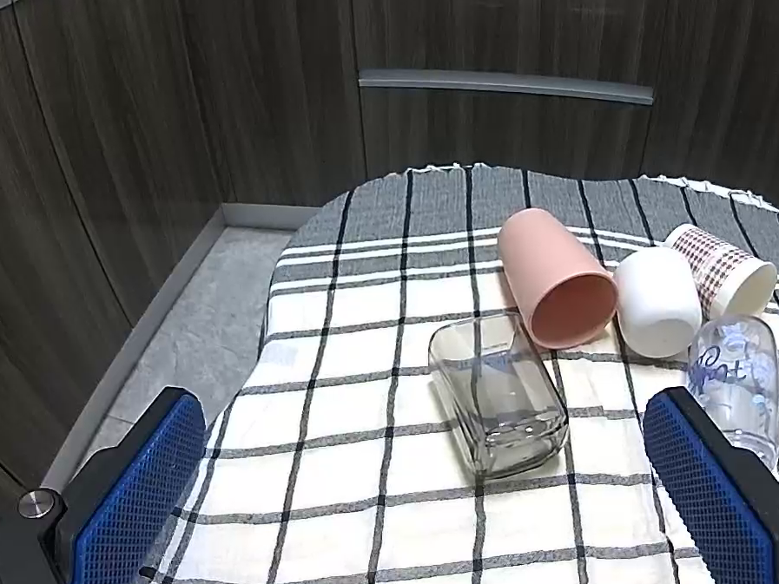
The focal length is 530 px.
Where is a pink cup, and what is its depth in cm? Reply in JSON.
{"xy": [567, 307], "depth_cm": 40.4}
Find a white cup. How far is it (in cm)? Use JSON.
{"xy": [658, 303], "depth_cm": 35.8}
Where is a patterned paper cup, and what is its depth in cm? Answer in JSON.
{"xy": [731, 279], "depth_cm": 36.7}
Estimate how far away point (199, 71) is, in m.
1.07
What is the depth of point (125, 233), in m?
0.90
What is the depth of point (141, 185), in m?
0.94
